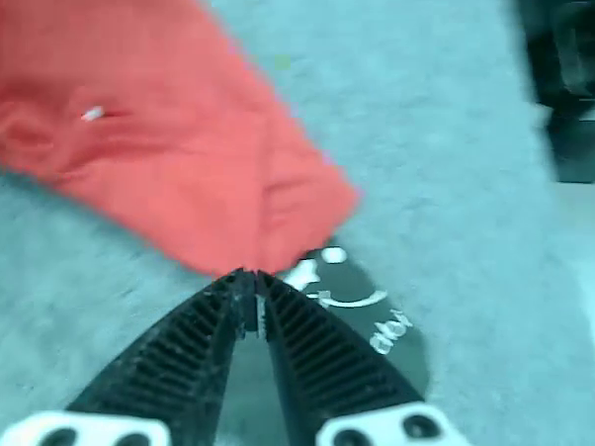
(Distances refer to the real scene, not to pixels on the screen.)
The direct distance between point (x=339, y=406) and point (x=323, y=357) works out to 1.4cm.
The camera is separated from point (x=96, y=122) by 24.9cm.
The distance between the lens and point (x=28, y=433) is 7.2cm.
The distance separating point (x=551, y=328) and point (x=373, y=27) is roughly 33.0cm.
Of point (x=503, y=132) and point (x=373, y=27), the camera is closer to point (x=373, y=27).
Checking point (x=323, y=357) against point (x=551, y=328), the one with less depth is point (x=323, y=357).
